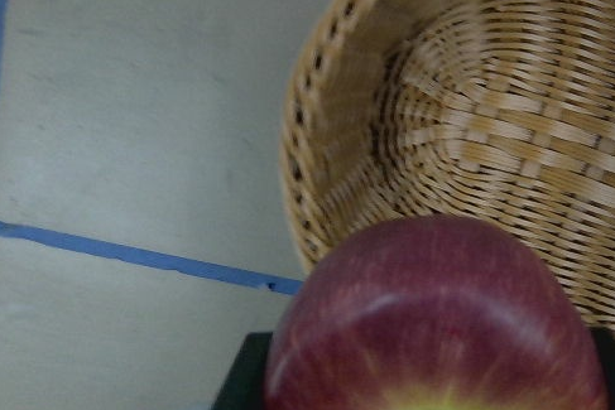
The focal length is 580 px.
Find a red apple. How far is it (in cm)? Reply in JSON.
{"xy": [431, 329], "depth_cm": 11.1}
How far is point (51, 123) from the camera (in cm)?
33.4
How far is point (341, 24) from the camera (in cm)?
25.8
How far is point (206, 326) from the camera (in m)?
0.350
